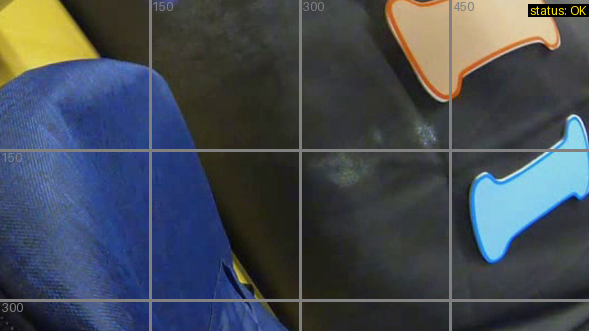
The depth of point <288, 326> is 19.9 inches.
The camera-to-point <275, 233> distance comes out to 18.2 inches.
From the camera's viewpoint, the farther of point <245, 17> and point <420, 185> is point <420, 185>.
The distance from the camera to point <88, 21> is 14.9 inches.
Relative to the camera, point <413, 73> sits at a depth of 16.4 inches.
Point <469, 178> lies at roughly 17.9 inches from the camera.
